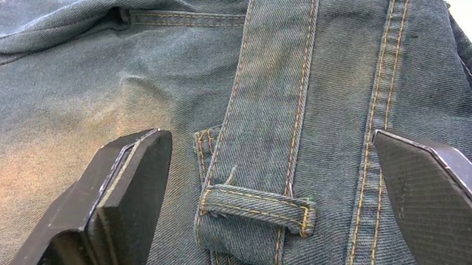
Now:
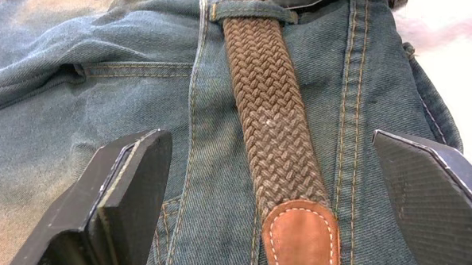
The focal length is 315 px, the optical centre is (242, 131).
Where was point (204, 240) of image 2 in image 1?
[244, 159]
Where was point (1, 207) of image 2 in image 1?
[49, 131]
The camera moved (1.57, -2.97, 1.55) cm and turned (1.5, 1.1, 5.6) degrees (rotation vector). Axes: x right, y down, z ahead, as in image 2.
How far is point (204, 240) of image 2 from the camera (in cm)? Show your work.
Match in image 1: (244, 159)
Lens distortion: small
Corrected for the turn = (244, 159) rotated by (-1.5, -1.1, -5.6) degrees = (241, 167)
Shift in y = 167 - 240 = -73 px
Pixels from centre = 167 - 131 = 36 px
Depth = (focal length · move down - pixels from centre · move ahead) / shift = (315 · (-2.97) - 36 · 1.55) / (-73) = (-935.55 - 55.8) / (-73) = -991.35 / (-73) = 13.6 cm
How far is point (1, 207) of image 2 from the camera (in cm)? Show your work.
Match in image 1: (49, 131)
Lens distortion: small
Corrected for the turn = (49, 131) rotated by (-1.5, -1.1, -5.6) degrees = (42, 159)
Shift in y = 159 - 207 = -48 px
Pixels from centre = 159 - 131 = 28 px
Depth = (focal length · move down - pixels from centre · move ahead) / shift = (315 · (-2.97) - 28 · 1.55) / (-48) = (-935.55 - 43.4) / (-48) = -978.95 / (-48) = 20.4 cm
